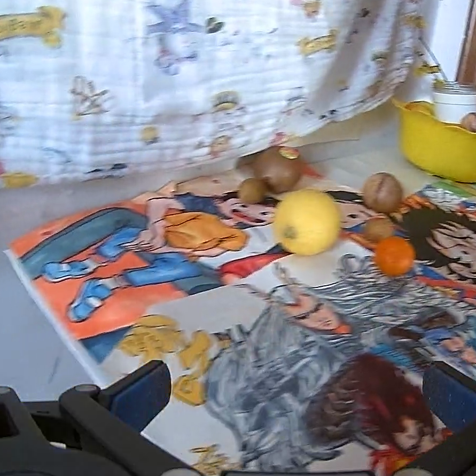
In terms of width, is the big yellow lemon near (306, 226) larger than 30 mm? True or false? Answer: True
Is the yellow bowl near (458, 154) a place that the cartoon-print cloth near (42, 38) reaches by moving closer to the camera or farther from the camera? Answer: farther
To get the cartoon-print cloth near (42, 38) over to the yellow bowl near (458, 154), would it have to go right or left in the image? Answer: right
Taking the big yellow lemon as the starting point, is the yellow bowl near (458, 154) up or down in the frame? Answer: up
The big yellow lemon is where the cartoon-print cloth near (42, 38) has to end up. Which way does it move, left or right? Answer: right
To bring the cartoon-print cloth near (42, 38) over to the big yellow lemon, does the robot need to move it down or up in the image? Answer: down
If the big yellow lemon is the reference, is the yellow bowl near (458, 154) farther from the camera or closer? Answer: farther
